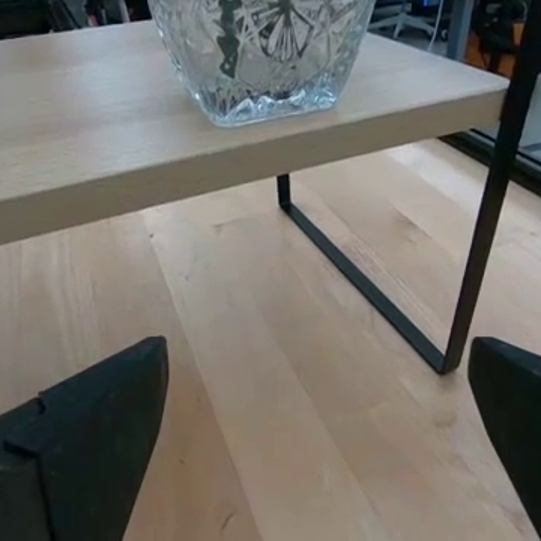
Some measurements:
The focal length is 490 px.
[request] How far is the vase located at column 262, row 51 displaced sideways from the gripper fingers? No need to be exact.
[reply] 13 millimeters left
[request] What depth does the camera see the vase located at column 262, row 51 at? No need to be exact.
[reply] 132 millimeters
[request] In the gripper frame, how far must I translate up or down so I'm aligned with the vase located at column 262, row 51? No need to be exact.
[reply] 65 millimeters up
